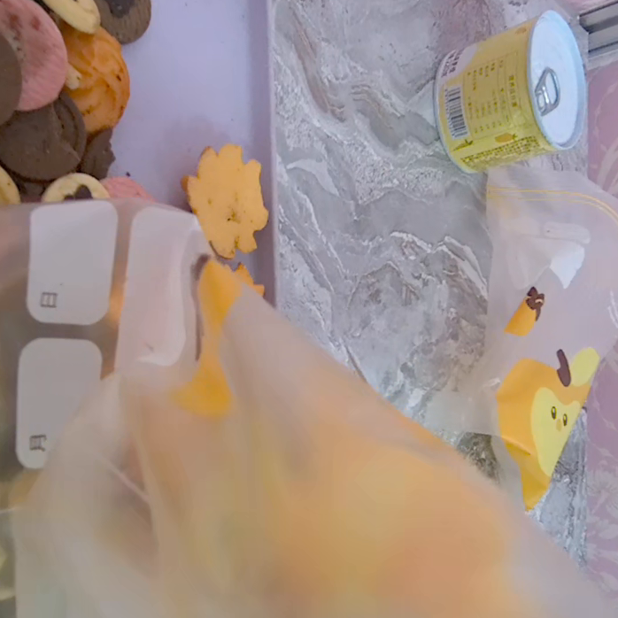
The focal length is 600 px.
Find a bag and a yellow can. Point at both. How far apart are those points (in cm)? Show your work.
Bag: at (573, 243), depth ≈ 37.5 cm
Yellow can: at (513, 85), depth ≈ 34.1 cm
Gap across the image ≈ 9.5 cm
Depth gap = 37.5 - 34.1 = 3.4 cm
Total distance = √(gap across the image² + depth gap²) = √(9.5² + 3.4²) = 10.1 cm
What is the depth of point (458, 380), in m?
0.395
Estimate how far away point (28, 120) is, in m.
0.186
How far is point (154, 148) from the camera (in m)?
0.239
